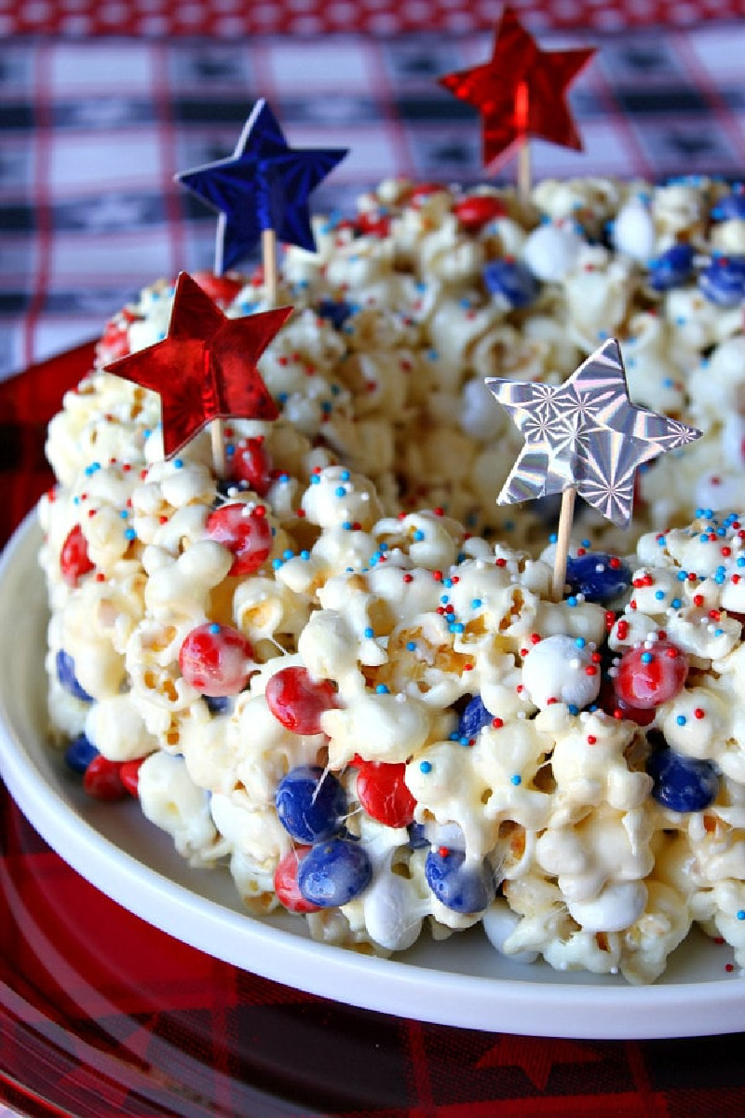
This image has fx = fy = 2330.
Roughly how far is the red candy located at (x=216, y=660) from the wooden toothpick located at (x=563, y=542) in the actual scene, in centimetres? 6.3cm
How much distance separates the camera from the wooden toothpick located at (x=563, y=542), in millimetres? 398mm
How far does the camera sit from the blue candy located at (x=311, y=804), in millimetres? 399mm
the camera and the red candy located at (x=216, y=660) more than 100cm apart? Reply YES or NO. NO
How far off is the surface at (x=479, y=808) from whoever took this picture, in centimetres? 38.9cm
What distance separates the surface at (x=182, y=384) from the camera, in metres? 0.420m
